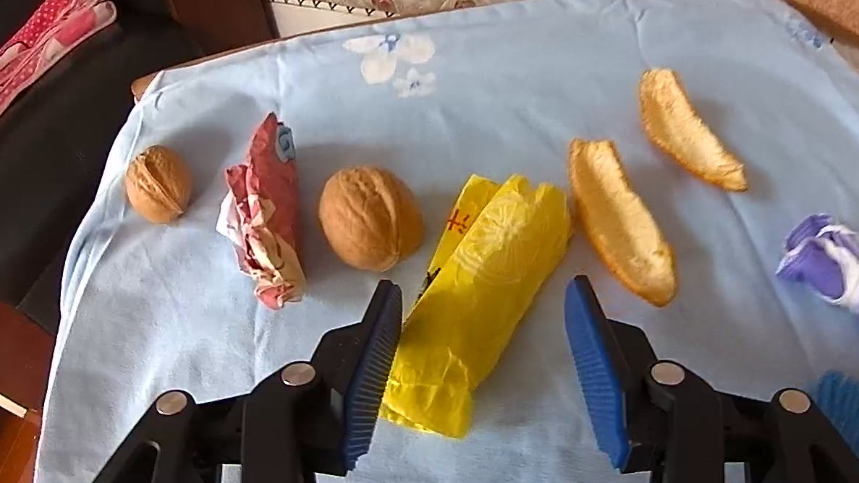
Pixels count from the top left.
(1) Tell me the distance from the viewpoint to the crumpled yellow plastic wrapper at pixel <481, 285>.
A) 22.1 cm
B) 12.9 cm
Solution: B
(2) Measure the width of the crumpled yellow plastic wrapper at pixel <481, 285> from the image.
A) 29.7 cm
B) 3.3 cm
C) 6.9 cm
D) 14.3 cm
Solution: B
